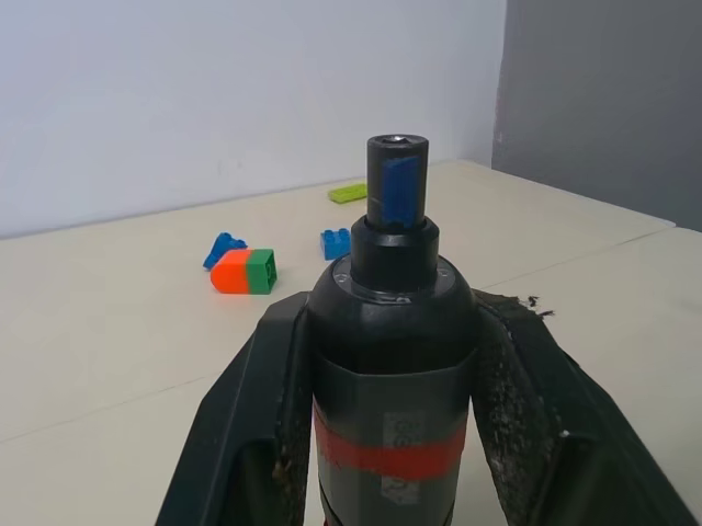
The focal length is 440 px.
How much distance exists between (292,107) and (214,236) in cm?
22.9

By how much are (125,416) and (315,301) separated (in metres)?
0.230

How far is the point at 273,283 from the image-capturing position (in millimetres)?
389

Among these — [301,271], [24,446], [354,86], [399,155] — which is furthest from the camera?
[354,86]

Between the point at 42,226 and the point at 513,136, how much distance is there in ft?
2.386

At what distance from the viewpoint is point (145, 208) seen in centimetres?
57.4

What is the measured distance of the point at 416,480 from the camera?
0.083 metres

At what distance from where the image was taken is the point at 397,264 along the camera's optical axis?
74 millimetres

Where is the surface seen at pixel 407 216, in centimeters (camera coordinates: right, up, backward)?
(0.9, 0.8, -7.3)

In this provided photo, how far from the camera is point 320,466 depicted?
0.096 meters

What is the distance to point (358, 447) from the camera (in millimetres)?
81

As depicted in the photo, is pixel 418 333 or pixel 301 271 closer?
pixel 418 333

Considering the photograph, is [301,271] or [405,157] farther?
[301,271]

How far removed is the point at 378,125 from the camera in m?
0.680

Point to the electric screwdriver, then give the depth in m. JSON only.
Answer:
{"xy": [392, 318], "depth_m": 0.073}

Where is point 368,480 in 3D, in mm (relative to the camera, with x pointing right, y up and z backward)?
(3, -42, -84)

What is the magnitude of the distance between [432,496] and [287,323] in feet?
0.155

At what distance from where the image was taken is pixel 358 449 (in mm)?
82
